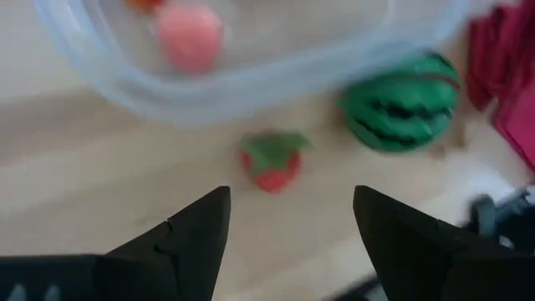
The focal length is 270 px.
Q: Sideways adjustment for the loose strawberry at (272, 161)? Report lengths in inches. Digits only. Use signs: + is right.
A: -0.4
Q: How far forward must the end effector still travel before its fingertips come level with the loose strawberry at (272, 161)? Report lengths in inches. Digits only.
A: 1.2
